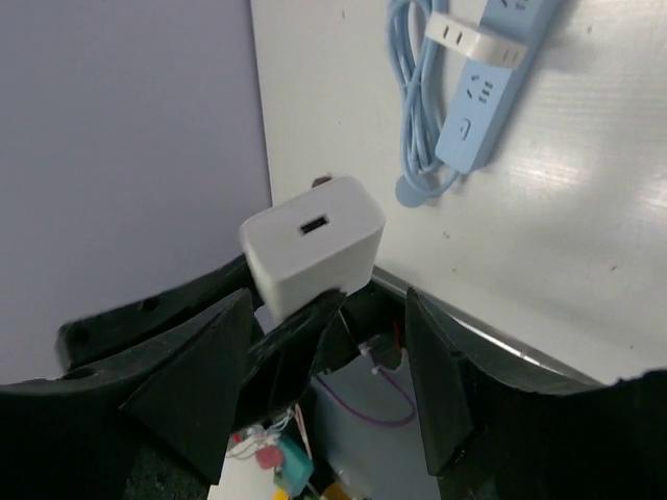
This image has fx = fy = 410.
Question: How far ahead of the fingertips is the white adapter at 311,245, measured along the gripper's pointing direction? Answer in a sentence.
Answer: The forward distance from the fingertips along the approach axis to the white adapter at 311,245 is 2.2 cm.

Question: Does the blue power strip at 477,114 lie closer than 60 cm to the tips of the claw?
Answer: Yes

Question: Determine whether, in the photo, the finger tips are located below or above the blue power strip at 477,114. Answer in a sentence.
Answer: In the photo, the finger tips are below the blue power strip at 477,114.

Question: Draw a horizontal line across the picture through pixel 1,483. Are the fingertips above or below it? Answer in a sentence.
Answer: In the picture, the fingertips are above pixel 1,483.

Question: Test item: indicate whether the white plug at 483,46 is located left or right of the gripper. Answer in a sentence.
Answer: Relative to my fingers, the white plug at 483,46 is on my right.

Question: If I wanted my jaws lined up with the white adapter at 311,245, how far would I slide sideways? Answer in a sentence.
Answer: Laterally, the white adapter at 311,245 lies away from the gripper tips by 0.7 cm to the left.

